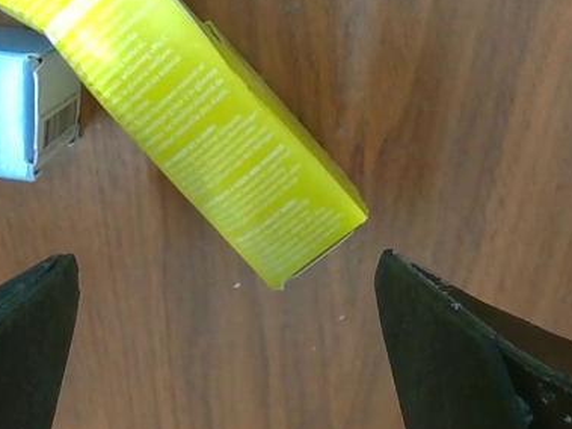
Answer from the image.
Weighing the spot at 323,37 against the yellow box at 159,92 for camera distance, the nearer is the yellow box at 159,92.
The estimated distance from the yellow box at 159,92 to the spot at 372,210 is 9 cm.
The camera is separated from the spot at 450,271 by 20 cm.
